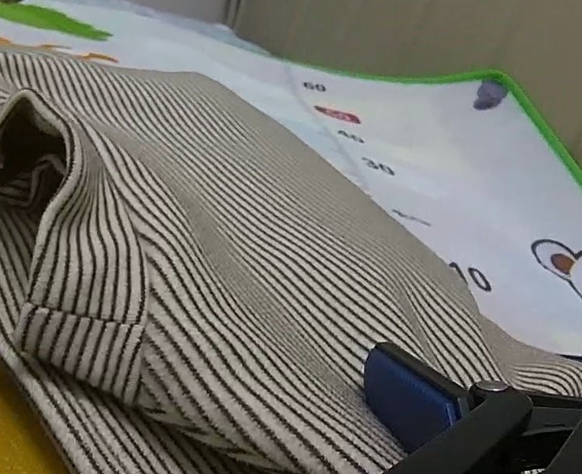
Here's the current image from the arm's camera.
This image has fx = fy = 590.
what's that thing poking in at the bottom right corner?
it looks like part of the gripper, black with a blue pad.
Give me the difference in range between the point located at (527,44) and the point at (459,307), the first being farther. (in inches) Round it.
19in
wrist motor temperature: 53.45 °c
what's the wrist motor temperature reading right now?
53.45 °c
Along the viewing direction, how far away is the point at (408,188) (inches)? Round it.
19in
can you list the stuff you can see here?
there's a striped garment, a white mat with numbers and drawings on it, a beige surface behind it, and a black and blue gripper.
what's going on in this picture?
a striped piece of clothing is spread over a white printed mat with a green edge, with part of a dark gripper showing in the corner.
